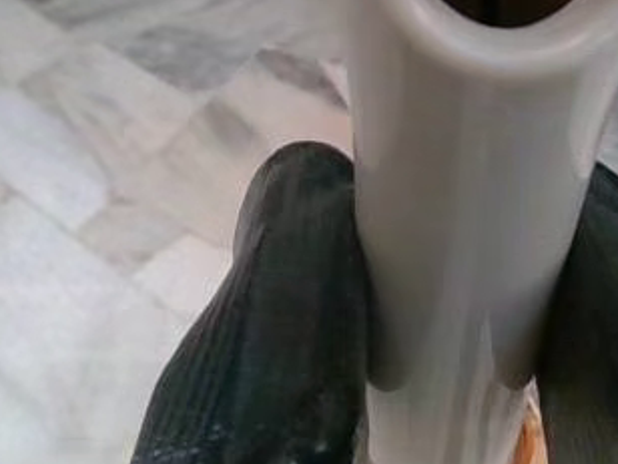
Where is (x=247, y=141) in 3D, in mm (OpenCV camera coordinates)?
(-87, -134, 1209)

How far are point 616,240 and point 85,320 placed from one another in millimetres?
983

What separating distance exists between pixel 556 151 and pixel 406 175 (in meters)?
0.012

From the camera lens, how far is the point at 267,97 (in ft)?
4.187

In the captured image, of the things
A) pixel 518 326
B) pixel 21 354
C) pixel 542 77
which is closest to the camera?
pixel 542 77

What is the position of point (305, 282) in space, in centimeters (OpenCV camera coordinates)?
(0.0, 0.4, 7.1)

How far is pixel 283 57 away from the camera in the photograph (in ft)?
4.410

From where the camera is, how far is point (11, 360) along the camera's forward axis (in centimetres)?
97.9

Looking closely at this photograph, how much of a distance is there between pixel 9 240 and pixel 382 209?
1.093 m

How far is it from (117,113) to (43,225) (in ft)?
0.764

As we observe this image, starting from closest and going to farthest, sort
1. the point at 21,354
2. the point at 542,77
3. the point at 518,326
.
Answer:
the point at 542,77 → the point at 518,326 → the point at 21,354

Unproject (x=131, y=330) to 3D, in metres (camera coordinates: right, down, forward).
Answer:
(-0.204, 0.112, 0.999)

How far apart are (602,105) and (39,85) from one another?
133.8 cm

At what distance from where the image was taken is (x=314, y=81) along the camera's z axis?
1.297 meters

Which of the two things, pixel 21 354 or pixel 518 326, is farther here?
pixel 21 354

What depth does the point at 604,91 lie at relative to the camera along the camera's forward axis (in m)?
0.060

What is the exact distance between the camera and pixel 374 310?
0.083 m

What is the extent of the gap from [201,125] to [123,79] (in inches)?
6.79

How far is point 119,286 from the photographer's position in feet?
3.418

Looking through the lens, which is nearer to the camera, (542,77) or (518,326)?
(542,77)

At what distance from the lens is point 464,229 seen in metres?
0.068

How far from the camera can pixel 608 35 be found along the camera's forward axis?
0.056 metres
